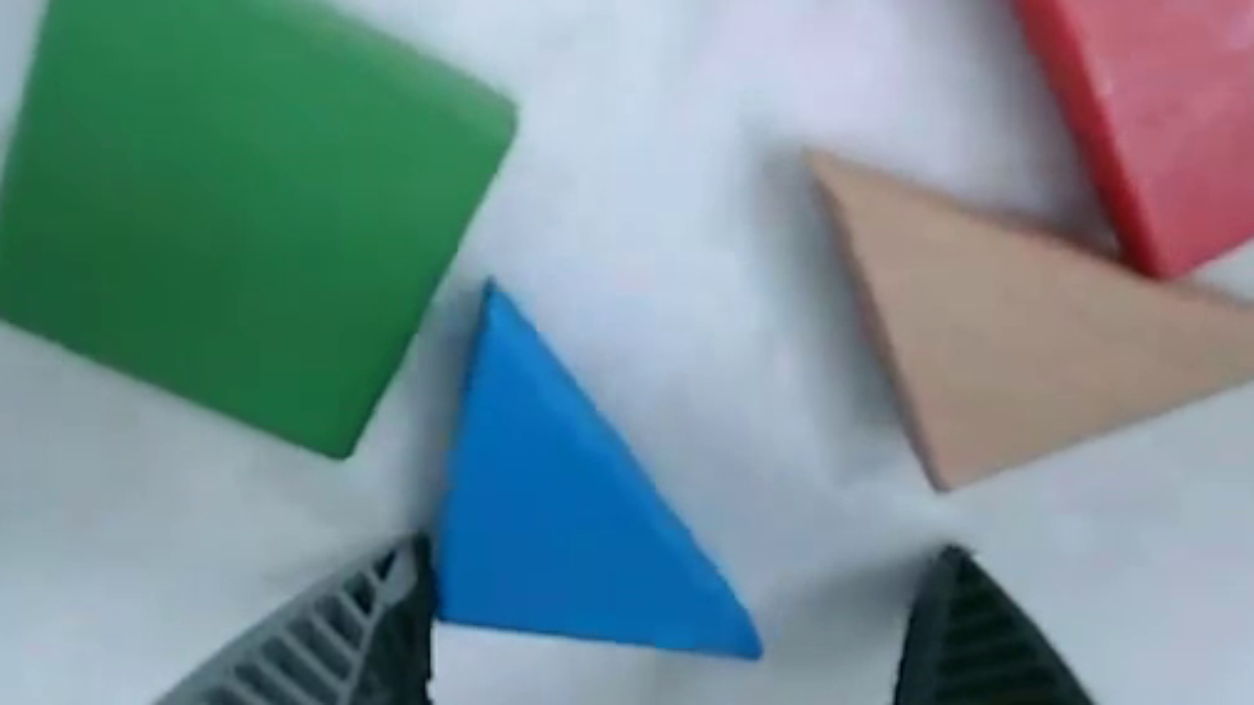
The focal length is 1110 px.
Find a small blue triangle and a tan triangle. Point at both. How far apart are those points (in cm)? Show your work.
Small blue triangle: at (560, 505), depth ≈ 11.3 cm
Tan triangle: at (1015, 335), depth ≈ 10.0 cm
Gap in the image plane ≈ 4.3 cm
Depth gap = 11.3 - 10.0 = 1.3 cm
Straight-line distance = sqrt(gap in the image plane^2 + depth gap^2) = sqrt(4.3^2 + 1.3^2) = 4.5 cm
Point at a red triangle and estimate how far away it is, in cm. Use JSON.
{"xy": [1141, 1], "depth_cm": 8.7}
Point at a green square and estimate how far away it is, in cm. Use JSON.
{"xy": [238, 176], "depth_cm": 9.4}
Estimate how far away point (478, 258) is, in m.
0.108
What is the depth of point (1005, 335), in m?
0.100
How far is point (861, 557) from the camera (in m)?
0.122
